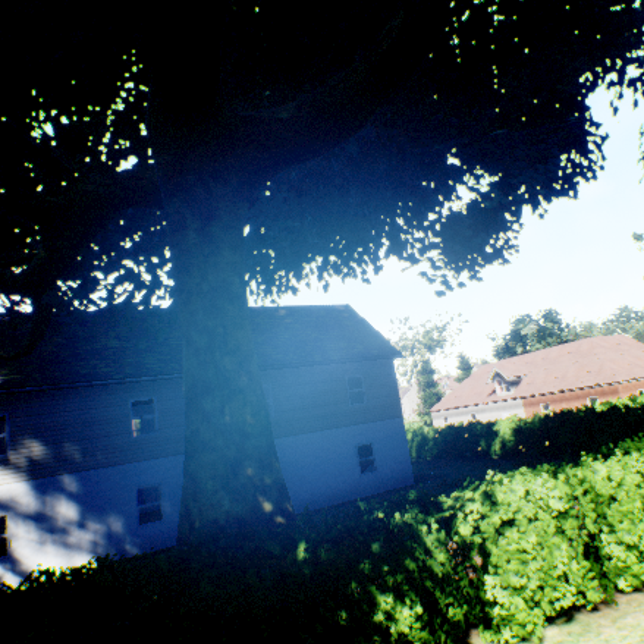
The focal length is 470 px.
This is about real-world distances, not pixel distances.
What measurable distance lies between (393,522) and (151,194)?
9854mm

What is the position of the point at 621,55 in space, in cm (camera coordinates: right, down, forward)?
(747, -666, 1100)

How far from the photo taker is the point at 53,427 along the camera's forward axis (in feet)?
63.1

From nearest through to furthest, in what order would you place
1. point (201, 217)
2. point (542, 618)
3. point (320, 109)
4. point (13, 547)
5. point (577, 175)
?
point (542, 618)
point (320, 109)
point (201, 217)
point (577, 175)
point (13, 547)

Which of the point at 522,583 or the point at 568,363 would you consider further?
the point at 568,363

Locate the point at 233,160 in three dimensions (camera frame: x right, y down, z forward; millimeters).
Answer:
(-1818, -3427, 10270)

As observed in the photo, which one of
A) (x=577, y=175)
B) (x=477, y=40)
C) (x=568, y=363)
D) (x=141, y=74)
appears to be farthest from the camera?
(x=568, y=363)

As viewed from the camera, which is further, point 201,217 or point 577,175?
point 577,175

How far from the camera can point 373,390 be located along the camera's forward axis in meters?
24.9

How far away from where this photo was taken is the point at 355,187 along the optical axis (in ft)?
38.1

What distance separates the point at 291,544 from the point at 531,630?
163 inches

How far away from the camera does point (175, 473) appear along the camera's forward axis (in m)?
20.4

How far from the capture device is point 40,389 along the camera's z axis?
19050 millimetres

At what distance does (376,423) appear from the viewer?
2446 centimetres

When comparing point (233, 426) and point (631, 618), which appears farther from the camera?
point (233, 426)

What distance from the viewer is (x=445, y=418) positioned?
187 ft

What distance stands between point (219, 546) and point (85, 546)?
46.7 feet

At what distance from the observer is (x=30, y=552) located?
18.0 metres

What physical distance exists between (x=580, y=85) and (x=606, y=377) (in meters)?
30.6

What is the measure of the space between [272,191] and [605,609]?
15365mm

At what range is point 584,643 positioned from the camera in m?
6.49

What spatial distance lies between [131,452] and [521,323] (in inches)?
1997

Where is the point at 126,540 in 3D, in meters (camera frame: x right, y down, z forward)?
(-7.47, 8.50, 19.13)
